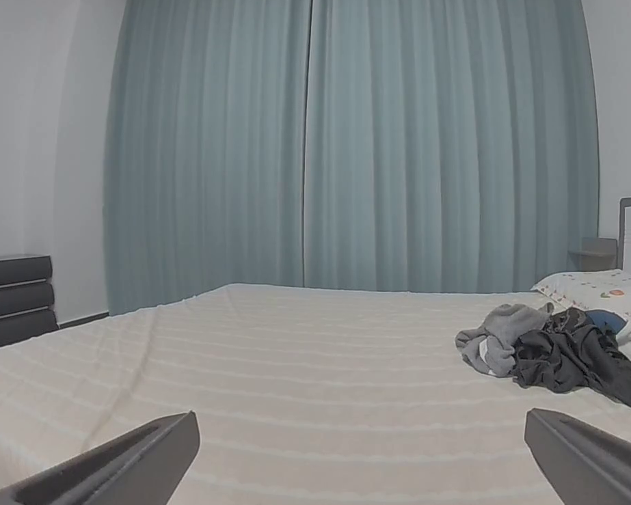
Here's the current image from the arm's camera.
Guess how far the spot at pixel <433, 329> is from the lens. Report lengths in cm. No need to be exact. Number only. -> 99
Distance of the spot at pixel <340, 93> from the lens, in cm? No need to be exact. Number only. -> 194
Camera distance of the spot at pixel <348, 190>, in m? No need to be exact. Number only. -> 1.96
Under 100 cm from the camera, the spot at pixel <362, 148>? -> nope
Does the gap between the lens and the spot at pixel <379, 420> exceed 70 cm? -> nope
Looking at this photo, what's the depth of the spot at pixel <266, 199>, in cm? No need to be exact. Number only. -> 210
